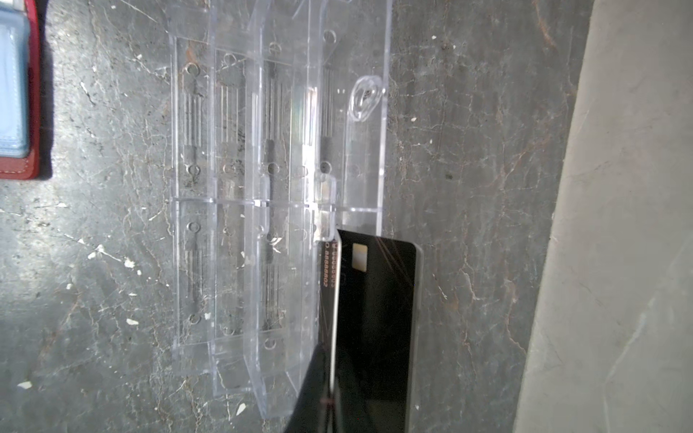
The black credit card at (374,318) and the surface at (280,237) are 11.0 centimeters apart.
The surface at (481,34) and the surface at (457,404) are 36.7 centimeters apart.
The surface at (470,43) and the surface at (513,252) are 21.5 centimeters apart.
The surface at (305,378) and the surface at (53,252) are 17.9 centimeters apart.
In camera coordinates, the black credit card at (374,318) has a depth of 10.1 centimeters.
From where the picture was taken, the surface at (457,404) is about 27.2 centimeters away.
